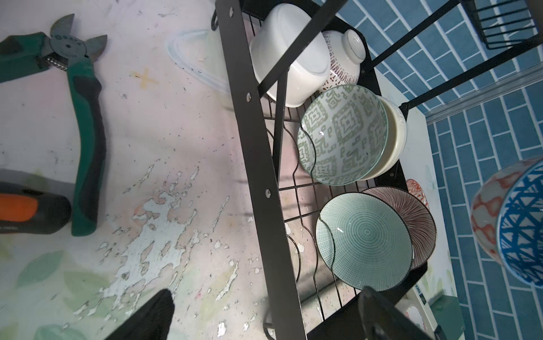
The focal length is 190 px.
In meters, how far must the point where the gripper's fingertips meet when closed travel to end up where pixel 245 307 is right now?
0.142

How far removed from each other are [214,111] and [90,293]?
0.663ft

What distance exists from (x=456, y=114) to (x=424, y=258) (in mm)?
731

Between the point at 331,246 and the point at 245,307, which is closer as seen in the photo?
the point at 245,307

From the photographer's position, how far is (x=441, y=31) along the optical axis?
47.6cm

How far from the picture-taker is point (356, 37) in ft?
0.977

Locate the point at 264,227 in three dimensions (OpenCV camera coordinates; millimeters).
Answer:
(0, 39, 192)

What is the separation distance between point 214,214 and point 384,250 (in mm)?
211

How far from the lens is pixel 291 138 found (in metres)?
0.295

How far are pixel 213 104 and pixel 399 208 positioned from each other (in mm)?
279

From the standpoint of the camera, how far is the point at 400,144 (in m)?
0.242

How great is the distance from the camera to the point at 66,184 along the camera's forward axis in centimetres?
15.4

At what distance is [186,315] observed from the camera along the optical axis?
0.595 ft

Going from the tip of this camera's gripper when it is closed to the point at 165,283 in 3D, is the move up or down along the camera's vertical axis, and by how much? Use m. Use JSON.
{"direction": "down", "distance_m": 0.034}

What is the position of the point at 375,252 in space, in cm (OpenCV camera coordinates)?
(14.3, 7.9, 24.3)

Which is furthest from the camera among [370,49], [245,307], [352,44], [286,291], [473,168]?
[473,168]

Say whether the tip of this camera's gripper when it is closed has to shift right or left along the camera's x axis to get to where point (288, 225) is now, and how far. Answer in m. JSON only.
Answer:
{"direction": "right", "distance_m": 0.035}

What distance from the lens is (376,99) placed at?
0.219 meters

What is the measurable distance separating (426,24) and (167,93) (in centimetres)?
37.8

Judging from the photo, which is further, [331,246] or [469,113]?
[469,113]

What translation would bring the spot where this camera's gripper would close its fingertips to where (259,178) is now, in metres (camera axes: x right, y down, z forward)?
(-0.005, -0.057, 0.100)

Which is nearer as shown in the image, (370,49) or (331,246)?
(331,246)

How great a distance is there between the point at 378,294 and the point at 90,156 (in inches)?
8.31

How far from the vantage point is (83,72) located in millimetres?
160

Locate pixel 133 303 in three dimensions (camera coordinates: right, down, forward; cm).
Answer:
(-11.2, 9.4, 16.3)

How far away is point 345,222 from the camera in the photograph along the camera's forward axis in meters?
0.268

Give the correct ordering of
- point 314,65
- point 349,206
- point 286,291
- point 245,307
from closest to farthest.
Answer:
point 286,291 < point 245,307 < point 314,65 < point 349,206
